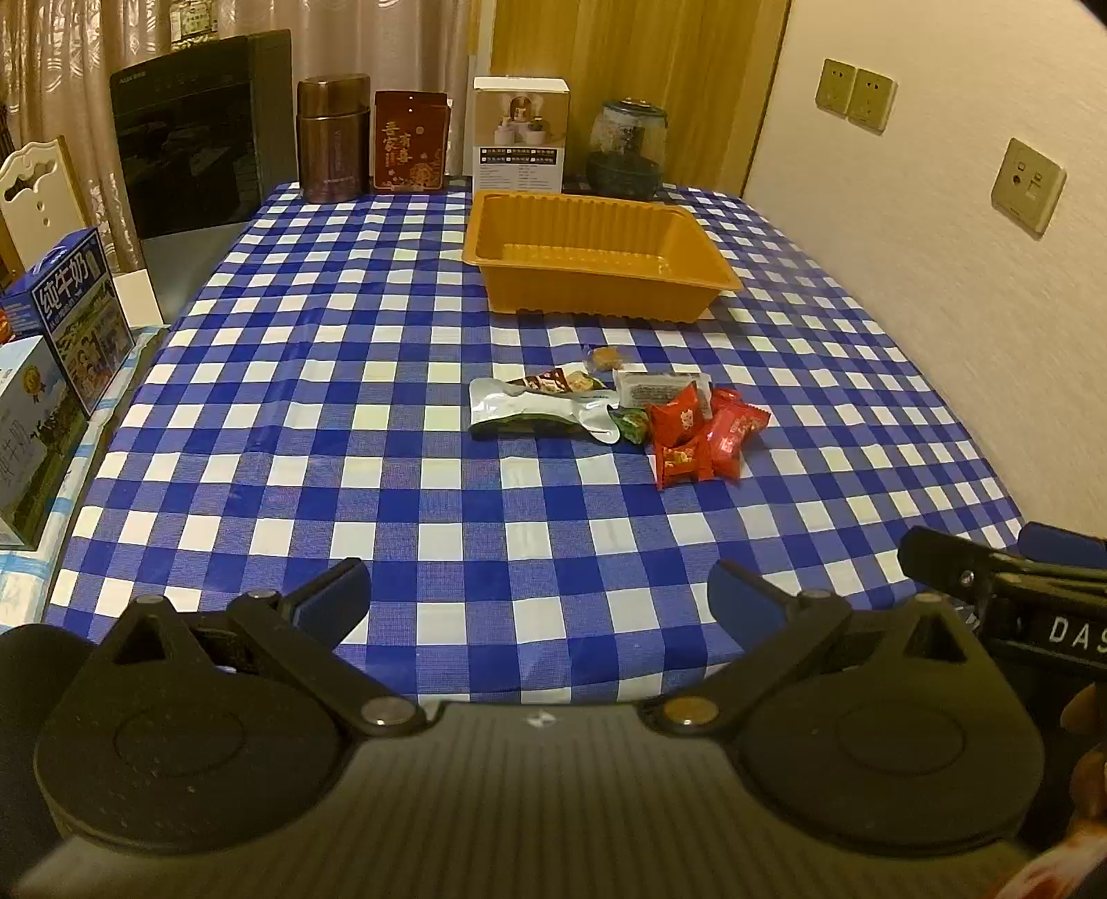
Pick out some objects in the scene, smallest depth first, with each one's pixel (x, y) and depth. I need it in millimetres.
- red candy wrapper: [692, 459], 362 mm
- red candy wrapper: [674, 422], 371 mm
- red candy wrapper: [733, 420], 372 mm
- green wrapped candy: [633, 424], 378 mm
- silver snack packet: [495, 403], 391 mm
- white snack bar: [634, 389], 410 mm
- brown metal canister: [334, 136], 609 mm
- orange plastic basket: [532, 252], 613 mm
- white cardboard box: [520, 129], 639 mm
- glass jar: [625, 160], 718 mm

